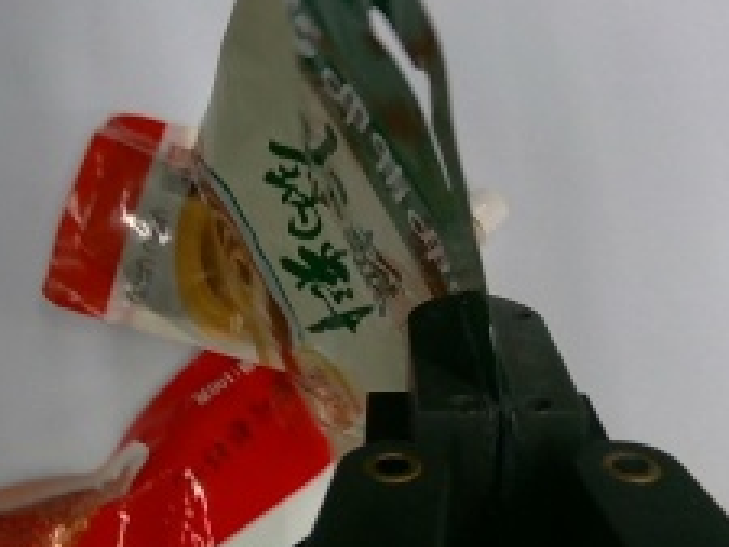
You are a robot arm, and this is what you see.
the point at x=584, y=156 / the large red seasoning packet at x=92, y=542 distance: 10.3 in
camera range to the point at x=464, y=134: 12.6 in
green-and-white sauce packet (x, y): x=322, y=224
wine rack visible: nope
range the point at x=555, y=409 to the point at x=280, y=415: 7.6 in
